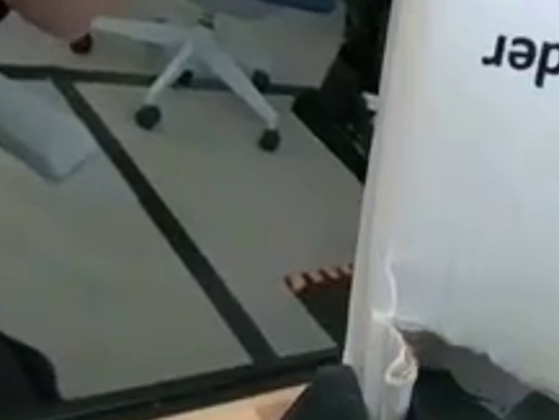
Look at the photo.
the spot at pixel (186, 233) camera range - 2107 millimeters.
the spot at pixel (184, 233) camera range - 2103 millimeters.
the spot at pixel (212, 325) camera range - 1848 millimeters.
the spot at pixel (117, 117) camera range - 2447 millimeters.
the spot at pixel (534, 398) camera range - 104 millimeters.
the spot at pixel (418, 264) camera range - 101 millimeters.
